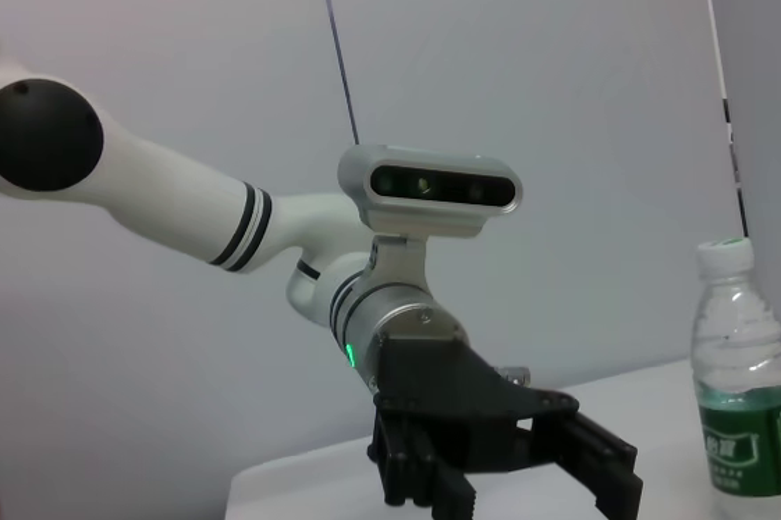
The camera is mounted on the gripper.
Operator: Which is the smaller physical object here, the bottle or the cap located at [727, 256]?
Robot: the cap
Operator: The cap located at [727, 256] stays where it is. Does the bottle need to move up or down in the image to get there?
Robot: up
Operator: Tell me which way the bottle should move sideways to be centred in the frame.
Robot: left
